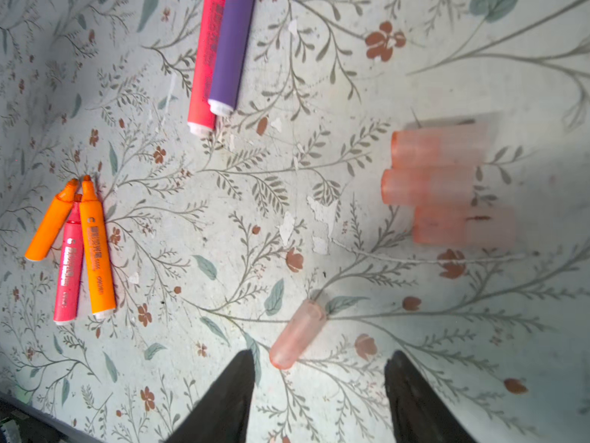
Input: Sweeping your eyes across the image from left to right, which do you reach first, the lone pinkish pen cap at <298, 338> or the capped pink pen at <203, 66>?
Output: the capped pink pen
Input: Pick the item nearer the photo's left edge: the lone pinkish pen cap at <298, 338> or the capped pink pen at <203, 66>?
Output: the capped pink pen
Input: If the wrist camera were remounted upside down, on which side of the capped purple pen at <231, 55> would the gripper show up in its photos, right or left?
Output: left
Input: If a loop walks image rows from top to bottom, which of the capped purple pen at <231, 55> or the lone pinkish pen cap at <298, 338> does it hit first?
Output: the capped purple pen
